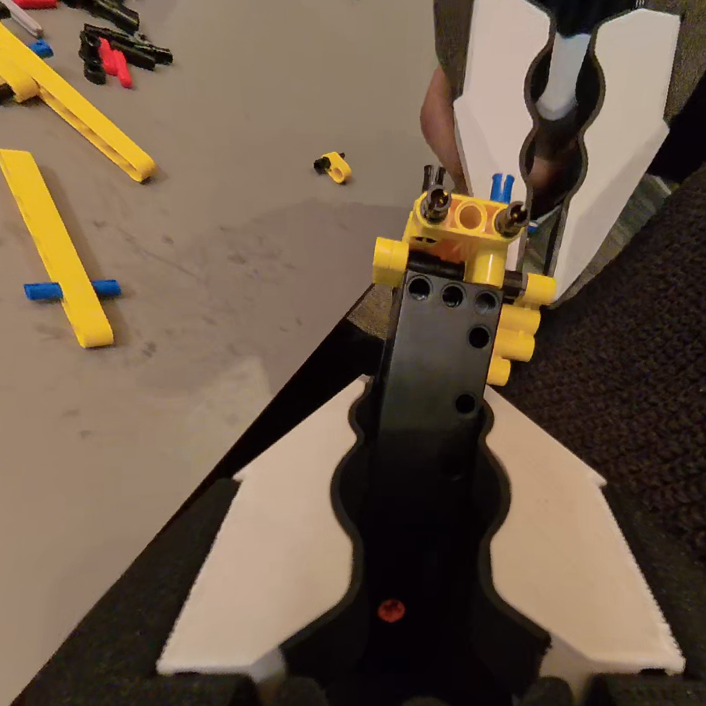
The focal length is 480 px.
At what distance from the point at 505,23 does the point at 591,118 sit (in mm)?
44

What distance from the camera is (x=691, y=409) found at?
13.5cm

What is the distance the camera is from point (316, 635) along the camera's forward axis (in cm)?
6.3

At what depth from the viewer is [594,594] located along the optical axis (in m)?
0.062

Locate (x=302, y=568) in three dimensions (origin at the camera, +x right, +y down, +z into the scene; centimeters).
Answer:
(-0.7, 3.4, 7.3)

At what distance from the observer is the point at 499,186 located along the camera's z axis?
13.3 centimetres

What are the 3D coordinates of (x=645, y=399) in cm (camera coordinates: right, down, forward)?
(10.2, 1.7, 15.3)

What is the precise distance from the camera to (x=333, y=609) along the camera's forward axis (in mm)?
65

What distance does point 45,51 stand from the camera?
0.212 metres

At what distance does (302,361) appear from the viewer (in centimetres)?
19.9

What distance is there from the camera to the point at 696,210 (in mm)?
184

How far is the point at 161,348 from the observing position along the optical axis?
0.575ft

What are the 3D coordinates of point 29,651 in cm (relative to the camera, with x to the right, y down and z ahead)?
(-7.4, 7.1, 11.6)
